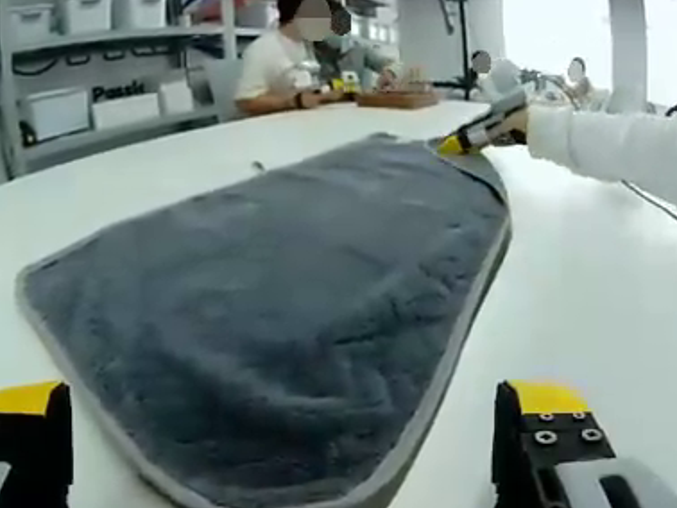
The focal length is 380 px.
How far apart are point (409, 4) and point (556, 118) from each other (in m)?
6.545

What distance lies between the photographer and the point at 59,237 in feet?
1.097

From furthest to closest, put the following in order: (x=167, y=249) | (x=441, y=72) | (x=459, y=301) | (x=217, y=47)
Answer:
(x=441, y=72), (x=217, y=47), (x=167, y=249), (x=459, y=301)

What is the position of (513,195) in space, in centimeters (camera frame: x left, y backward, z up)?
(-22.6, -44.7, 6.9)

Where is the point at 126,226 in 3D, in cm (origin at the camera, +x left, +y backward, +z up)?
(20.3, -32.5, 2.4)

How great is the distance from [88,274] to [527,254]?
0.361 metres

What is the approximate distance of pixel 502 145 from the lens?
0.574 meters

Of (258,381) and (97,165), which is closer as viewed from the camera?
(258,381)

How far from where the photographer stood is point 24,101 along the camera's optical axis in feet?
4.702

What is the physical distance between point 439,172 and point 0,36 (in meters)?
1.940

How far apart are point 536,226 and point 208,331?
0.330 m

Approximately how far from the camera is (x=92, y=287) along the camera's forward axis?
233 millimetres

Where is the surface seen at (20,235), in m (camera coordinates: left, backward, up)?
(0.374, -0.335, 0.014)

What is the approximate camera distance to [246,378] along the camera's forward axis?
0.168 metres

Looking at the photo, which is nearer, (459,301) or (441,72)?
(459,301)

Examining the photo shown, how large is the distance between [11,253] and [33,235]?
0.048m

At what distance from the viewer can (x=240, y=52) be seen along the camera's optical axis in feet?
9.225

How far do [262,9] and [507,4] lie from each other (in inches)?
187.50

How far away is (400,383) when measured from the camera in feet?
0.563

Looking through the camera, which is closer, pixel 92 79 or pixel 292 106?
pixel 292 106

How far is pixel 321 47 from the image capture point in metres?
1.842

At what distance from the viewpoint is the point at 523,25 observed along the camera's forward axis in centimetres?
493.3

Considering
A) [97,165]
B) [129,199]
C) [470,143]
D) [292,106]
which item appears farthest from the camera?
[292,106]
